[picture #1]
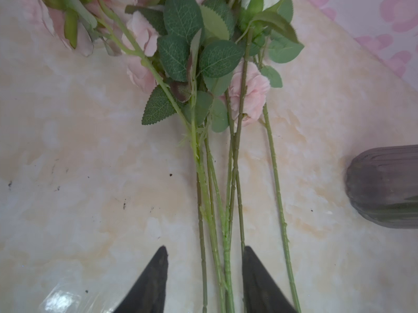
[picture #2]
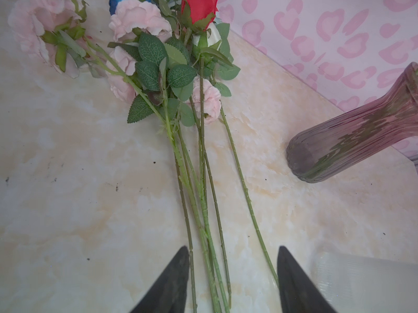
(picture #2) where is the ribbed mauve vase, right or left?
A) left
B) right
B
